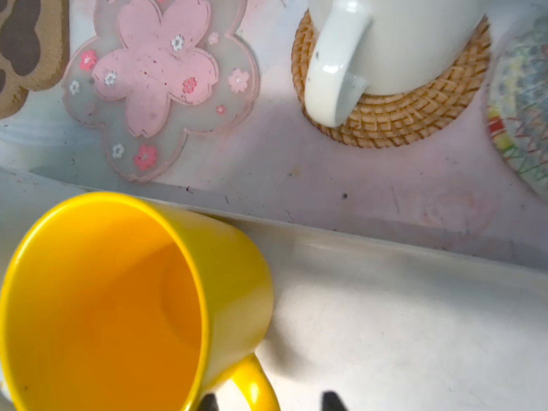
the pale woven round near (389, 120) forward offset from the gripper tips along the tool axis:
12.1 centimeters
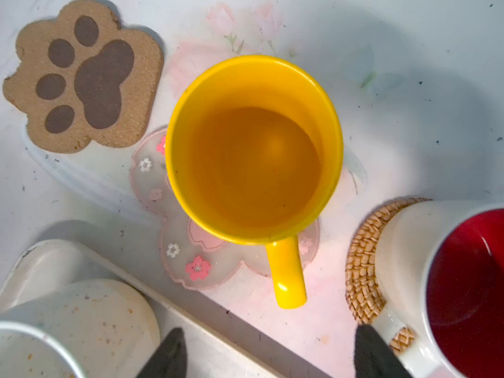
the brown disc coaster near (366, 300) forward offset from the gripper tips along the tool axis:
10.0 centimeters
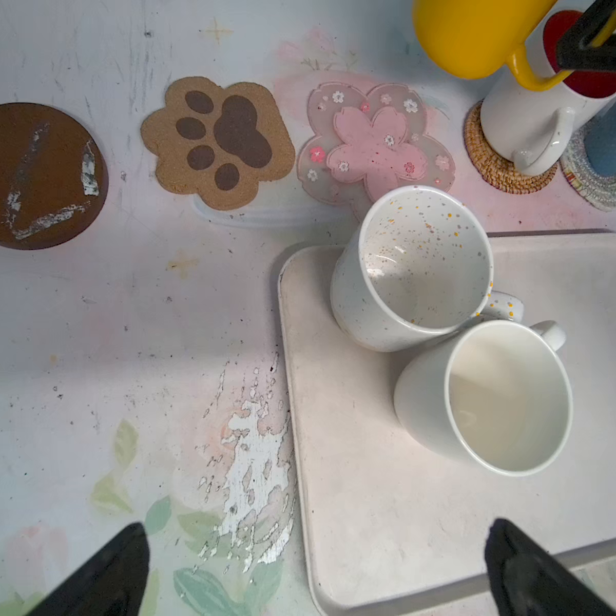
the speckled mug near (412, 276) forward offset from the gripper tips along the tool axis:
22.0 centimeters
